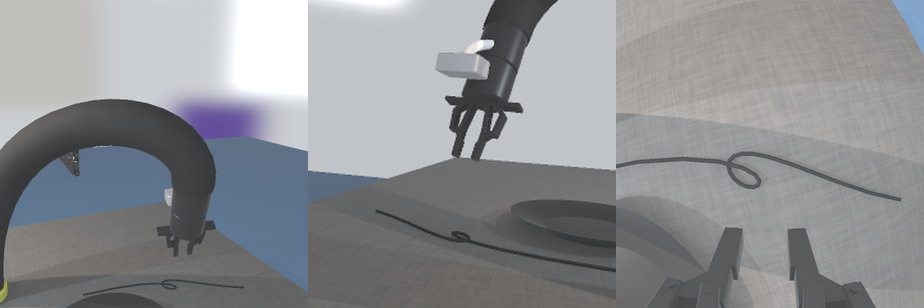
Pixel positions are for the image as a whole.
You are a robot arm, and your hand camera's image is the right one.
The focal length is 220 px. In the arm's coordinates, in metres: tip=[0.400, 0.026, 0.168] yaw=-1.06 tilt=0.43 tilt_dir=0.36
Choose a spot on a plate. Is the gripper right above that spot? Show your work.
Plate: pixel (617, 258)
Spot straight below the gripper: (762, 206)
Error right in the picture ≈ -0.172 m
Error up in the picture ≈ -0.071 m
Picture right, in the arm's axes = (cos(yaw), sin(yaw)) = (cos(-1.06), sin(-1.06)) = (0.489, -0.872)
Picture up, in the arm's axes = (-sin(yaw), cos(yaw)) = (0.872, 0.489)
Move = error right * picture right + error up * picture up = -0.172 * (0.489, -0.872) + (-0.071) * (0.872, 0.489) = (-0.146, 0.115) m
New position = tip + move = (0.400, 0.026) + (-0.146, 0.115) = (0.254, 0.141) m
Distance to move = sqrt((-0.146)^2 + 0.115^2) = 0.186 m
Lined up (within 0.02 m)? 0.186 >= 0.02, so no
